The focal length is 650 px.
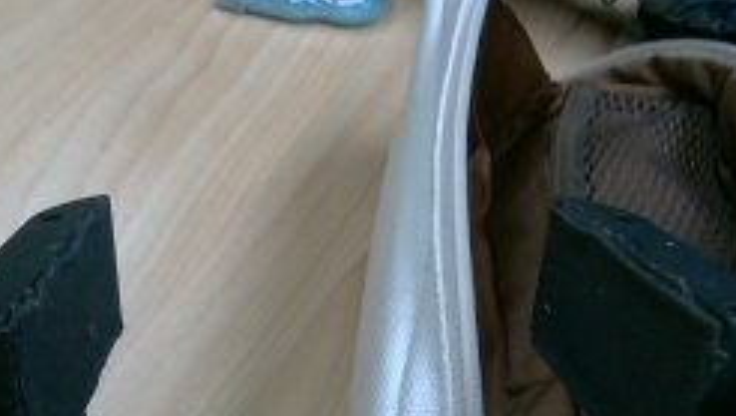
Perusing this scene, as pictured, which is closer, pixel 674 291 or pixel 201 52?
pixel 674 291

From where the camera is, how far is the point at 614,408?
8.9cm

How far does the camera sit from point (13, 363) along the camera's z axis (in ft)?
0.221

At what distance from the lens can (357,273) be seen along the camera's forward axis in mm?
240

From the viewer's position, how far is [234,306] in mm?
216

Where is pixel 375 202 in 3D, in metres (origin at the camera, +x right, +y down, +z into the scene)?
(0.002, -0.002, 0.266)

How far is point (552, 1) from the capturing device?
413mm

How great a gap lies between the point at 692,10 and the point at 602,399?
1.049ft

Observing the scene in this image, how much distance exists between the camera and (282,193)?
25.7cm

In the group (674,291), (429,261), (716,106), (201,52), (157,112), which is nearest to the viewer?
(674,291)

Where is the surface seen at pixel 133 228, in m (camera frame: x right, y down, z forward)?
(-0.085, 0.007, 0.225)

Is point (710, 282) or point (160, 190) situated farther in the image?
point (160, 190)

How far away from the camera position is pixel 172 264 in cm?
22.0

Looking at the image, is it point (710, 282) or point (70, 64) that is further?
point (70, 64)

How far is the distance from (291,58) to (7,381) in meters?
0.266

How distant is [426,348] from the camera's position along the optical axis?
10.9cm

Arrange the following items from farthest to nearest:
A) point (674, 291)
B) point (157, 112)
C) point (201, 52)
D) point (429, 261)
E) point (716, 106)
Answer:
point (201, 52)
point (157, 112)
point (716, 106)
point (429, 261)
point (674, 291)

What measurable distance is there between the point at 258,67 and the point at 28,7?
0.367 feet

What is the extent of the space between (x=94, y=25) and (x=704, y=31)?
30.2 centimetres

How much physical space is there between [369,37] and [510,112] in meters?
0.117

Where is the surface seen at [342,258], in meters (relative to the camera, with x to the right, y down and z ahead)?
(-0.010, 0.019, 0.242)

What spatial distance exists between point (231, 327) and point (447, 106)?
0.110 metres

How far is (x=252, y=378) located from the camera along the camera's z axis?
20.0cm
